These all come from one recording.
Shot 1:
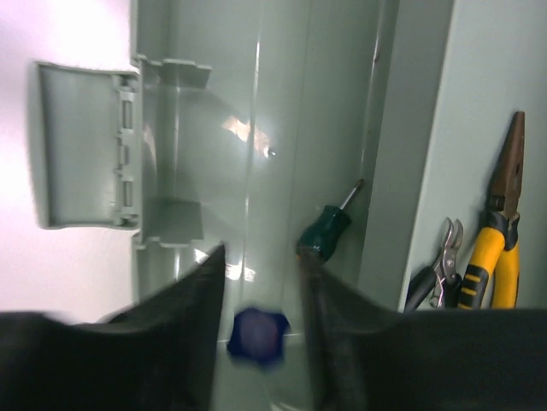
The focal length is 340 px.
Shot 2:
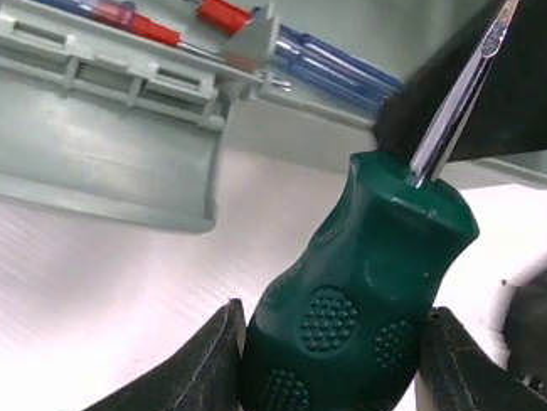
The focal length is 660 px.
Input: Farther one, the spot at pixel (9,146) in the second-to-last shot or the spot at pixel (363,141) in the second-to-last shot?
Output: spot at pixel (363,141) in the second-to-last shot
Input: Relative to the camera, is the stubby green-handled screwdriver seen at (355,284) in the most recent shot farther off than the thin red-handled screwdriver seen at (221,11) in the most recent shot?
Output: No.
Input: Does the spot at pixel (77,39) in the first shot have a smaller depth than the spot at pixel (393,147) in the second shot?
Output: No.
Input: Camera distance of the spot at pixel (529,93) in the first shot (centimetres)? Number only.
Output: 21.6
